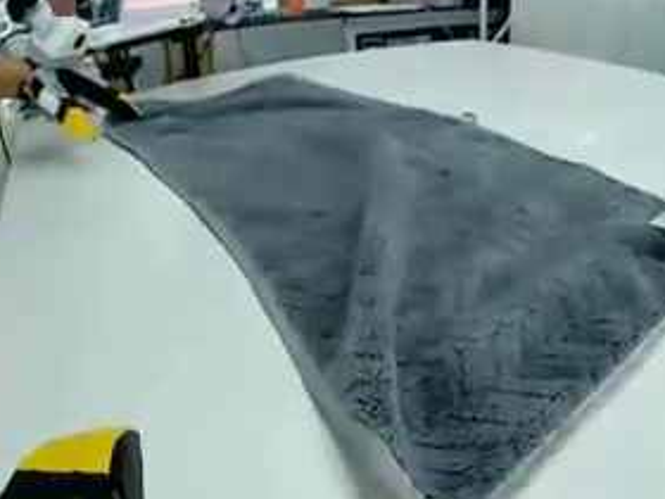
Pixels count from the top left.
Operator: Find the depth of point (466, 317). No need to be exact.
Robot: About 24 cm.
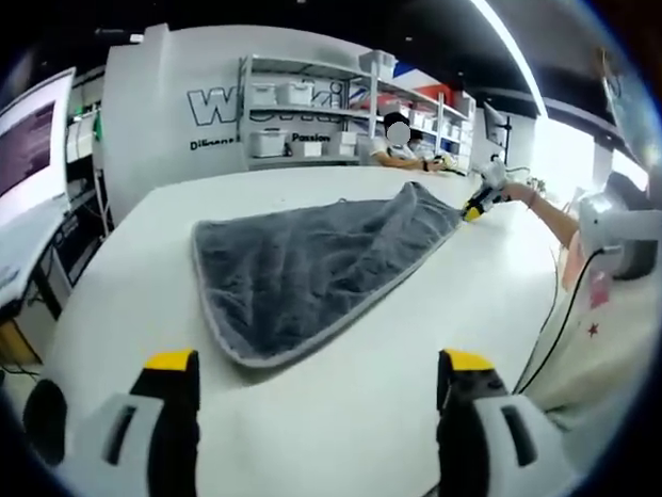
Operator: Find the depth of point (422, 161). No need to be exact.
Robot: About 142 cm.
